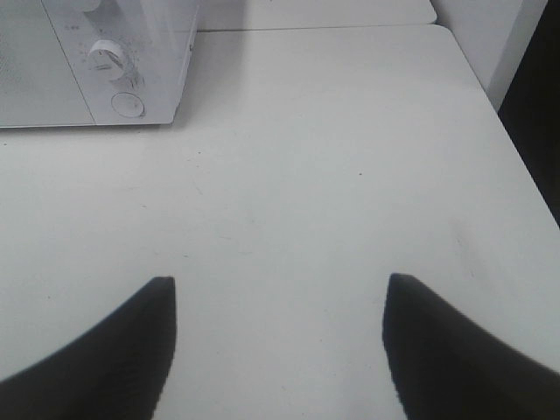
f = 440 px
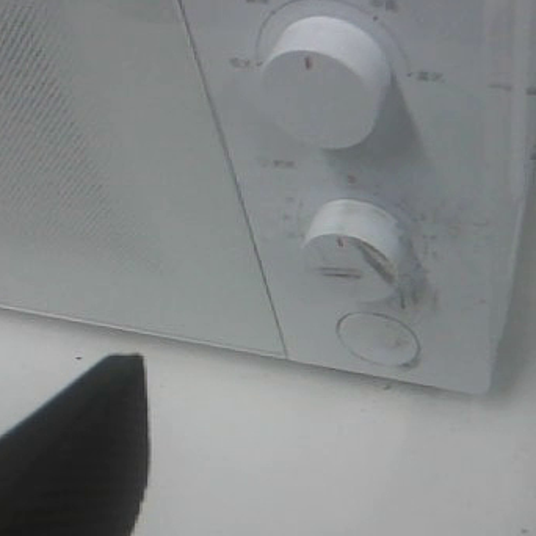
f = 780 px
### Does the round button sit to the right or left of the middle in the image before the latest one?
left

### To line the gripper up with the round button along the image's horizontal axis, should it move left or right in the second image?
right

